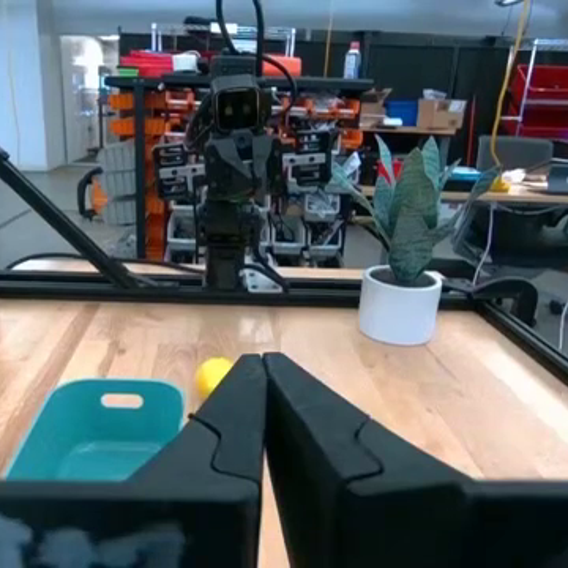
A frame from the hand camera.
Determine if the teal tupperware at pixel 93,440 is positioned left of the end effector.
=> yes
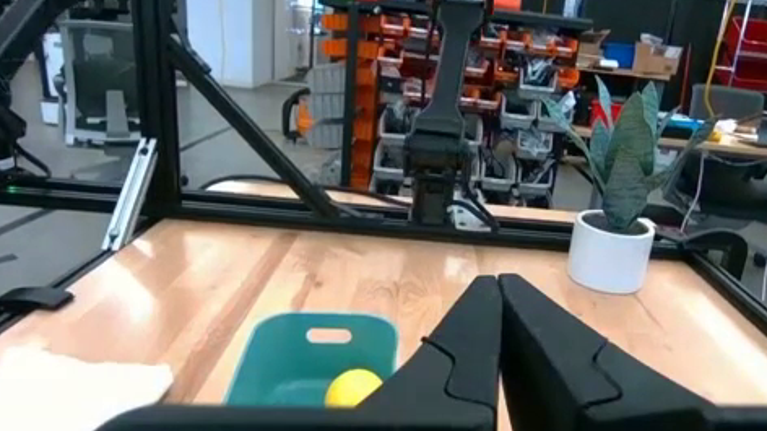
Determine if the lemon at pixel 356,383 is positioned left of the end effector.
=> yes
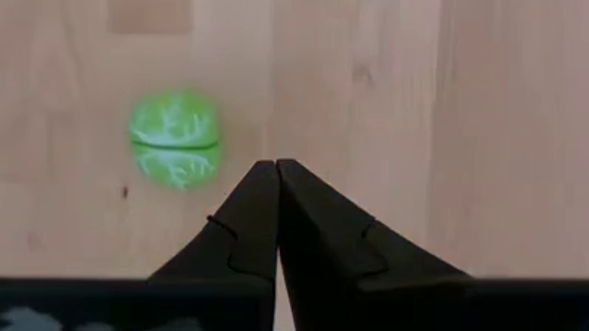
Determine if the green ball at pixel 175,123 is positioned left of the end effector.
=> yes
